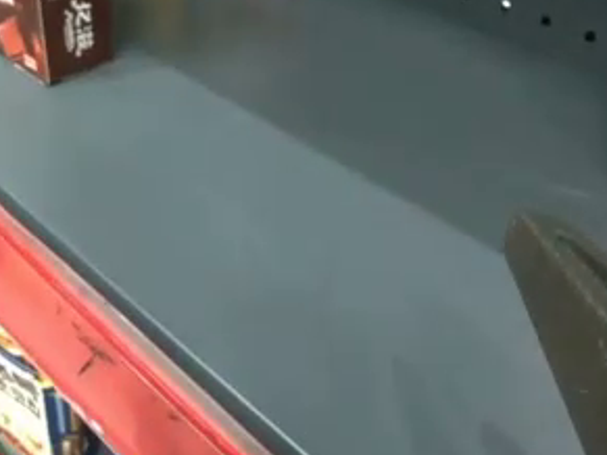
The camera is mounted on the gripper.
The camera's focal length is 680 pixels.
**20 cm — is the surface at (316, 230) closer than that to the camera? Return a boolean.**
False

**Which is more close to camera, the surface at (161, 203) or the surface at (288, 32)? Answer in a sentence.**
Of the surface at (288, 32) and the surface at (161, 203), the one nearer the lens is the surface at (161, 203).

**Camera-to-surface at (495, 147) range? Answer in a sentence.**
The camera is separated from the surface at (495, 147) by 36 cm.

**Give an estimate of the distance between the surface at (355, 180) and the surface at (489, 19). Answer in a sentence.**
The estimated distance from the surface at (489, 19) to the surface at (355, 180) is 18 cm.

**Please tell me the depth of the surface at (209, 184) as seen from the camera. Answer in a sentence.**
The camera sees the surface at (209, 184) at a depth of 32 cm.

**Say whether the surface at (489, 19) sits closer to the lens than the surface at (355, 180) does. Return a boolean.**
False

